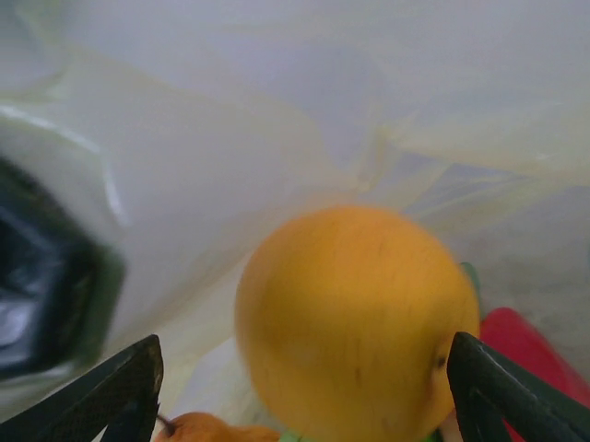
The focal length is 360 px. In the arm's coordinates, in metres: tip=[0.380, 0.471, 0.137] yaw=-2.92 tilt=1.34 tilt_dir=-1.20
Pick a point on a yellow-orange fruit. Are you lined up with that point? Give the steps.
Yellow-orange fruit: at (354, 322)
Spot straight below the gripper: (338, 378)
Error right in the image ≈ 0.010 m
Error up in the image ≈ 0.012 m
Image right, in the arm's axes = (cos(yaw), sin(yaw)) = (cos(-2.92), sin(-2.92)) = (-0.976, -0.220)
Image up, in the arm's axes = (-sin(yaw), cos(yaw)) = (0.220, -0.976)
Move = error right × image right + error up × image up = 0.010 × (-0.976, -0.220) + 0.012 × (0.220, -0.976) = (-0.007, -0.014) m
Target = tip + move = (0.380, 0.471) + (-0.007, -0.014) = (0.373, 0.457) m
Distance to move = √((-0.007)² + (-0.014)²) = 0.016 m
Lined up (within 0.02 m)? 0.016 < 0.02, so yes
